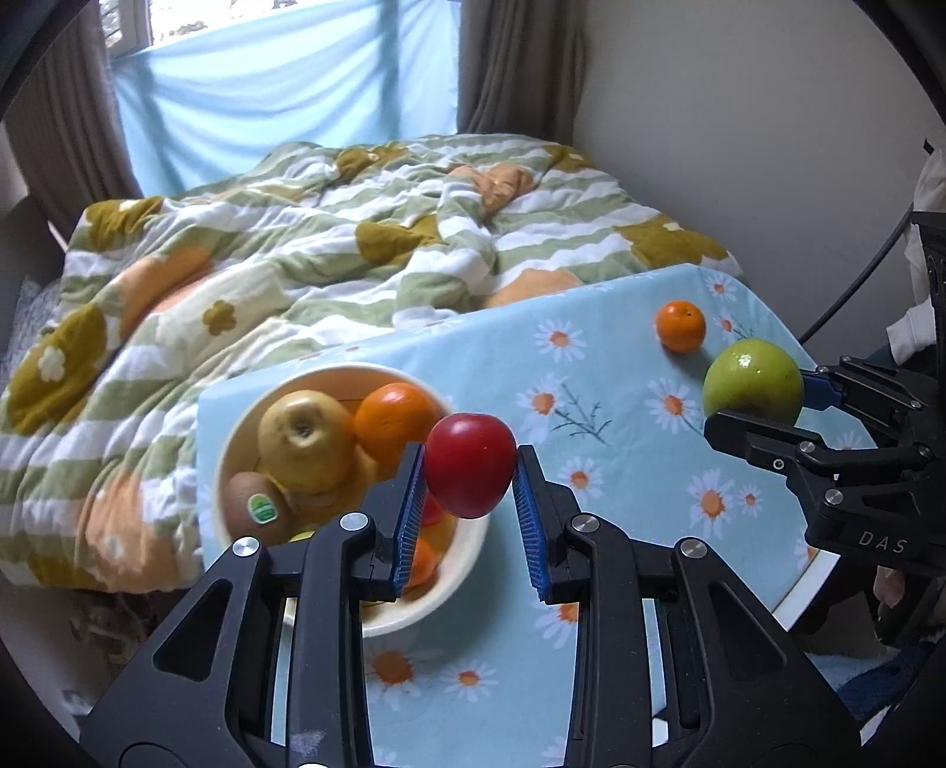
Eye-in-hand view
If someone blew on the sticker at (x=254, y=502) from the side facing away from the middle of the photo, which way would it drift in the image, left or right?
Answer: right
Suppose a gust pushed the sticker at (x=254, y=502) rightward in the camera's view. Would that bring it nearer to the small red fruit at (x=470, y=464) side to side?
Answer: yes
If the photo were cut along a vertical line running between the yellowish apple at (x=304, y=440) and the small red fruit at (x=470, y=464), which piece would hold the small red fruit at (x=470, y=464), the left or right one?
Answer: right
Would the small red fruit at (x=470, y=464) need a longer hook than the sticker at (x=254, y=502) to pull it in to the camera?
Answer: no
